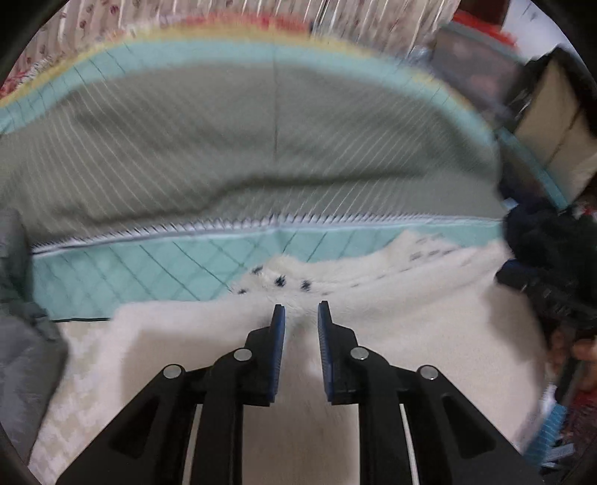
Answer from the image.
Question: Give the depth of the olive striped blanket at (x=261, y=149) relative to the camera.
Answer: Roughly 25.1 cm from the viewpoint.

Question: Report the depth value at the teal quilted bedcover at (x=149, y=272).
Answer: It's about 18.6 cm away.

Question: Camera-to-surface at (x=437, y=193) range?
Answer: 38.8 cm or so.

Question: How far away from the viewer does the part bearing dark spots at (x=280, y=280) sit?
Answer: About 19.7 cm.

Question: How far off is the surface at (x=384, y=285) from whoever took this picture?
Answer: The camera is 20.8 cm from the surface at (x=384, y=285).

